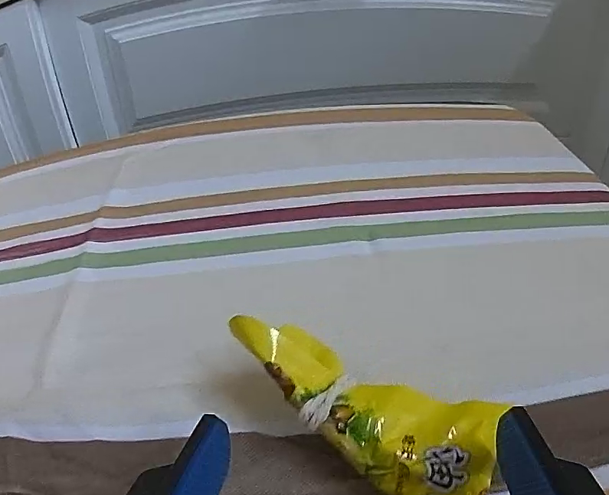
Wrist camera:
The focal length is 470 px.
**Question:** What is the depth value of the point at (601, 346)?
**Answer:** About 15.3 cm from the camera.

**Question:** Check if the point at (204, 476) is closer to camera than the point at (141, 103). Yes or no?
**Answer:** yes

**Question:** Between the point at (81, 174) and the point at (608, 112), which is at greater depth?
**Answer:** The point at (608, 112).

